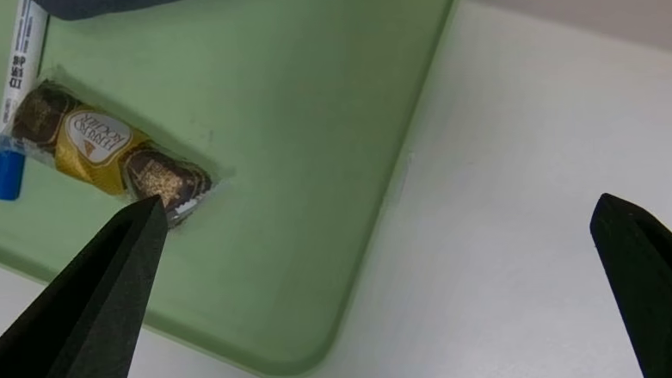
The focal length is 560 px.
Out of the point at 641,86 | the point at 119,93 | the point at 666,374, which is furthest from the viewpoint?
the point at 119,93

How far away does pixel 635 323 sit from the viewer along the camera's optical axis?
3.94 inches

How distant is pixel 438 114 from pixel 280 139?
0.287 ft

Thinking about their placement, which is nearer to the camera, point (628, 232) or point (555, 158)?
point (628, 232)

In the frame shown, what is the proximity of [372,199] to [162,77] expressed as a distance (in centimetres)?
14.2

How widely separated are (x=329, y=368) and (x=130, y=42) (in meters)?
0.221

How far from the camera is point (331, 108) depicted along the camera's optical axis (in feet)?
1.023

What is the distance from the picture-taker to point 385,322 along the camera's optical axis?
0.980 feet

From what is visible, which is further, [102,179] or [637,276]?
[102,179]

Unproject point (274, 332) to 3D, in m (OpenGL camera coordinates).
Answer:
(-0.034, -0.081, -0.308)

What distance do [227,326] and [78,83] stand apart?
0.560ft

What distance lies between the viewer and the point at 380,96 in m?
0.308

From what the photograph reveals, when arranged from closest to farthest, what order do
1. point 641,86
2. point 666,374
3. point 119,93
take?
point 666,374, point 641,86, point 119,93

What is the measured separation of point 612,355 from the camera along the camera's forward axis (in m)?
0.278

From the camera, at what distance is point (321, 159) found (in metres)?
0.310

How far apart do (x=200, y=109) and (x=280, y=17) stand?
2.71 inches

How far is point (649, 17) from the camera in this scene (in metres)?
0.289

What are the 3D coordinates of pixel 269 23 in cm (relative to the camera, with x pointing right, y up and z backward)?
(-3.7, 9.2, -32.1)

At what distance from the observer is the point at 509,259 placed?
0.953 ft

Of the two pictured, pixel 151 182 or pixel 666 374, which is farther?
pixel 151 182

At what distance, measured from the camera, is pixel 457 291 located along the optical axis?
29.3 cm

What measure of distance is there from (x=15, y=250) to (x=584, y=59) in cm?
34.4

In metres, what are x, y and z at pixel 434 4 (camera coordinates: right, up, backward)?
(0.052, 0.097, -0.307)
